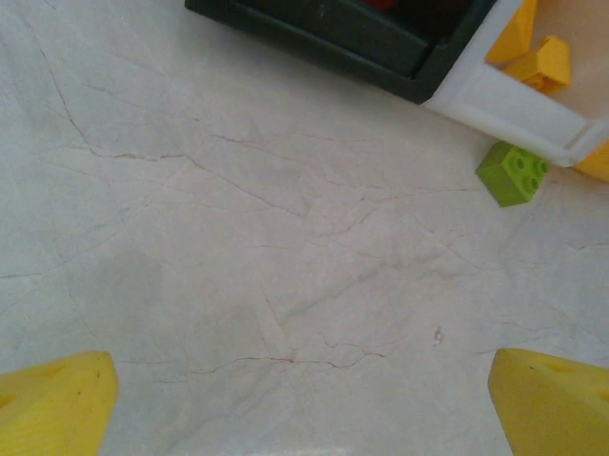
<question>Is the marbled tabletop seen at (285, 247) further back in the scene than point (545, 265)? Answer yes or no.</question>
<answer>No.</answer>
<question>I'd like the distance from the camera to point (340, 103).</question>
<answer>Looks like 20.0 centimeters.</answer>
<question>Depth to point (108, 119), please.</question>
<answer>Somewhere near 15.0 centimeters.</answer>
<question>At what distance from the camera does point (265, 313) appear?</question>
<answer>Maybe 16.8 centimeters.</answer>
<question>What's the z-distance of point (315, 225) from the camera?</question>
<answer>That's 18.4 centimeters.</answer>
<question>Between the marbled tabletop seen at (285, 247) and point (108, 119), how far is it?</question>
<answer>9.2 centimeters</answer>
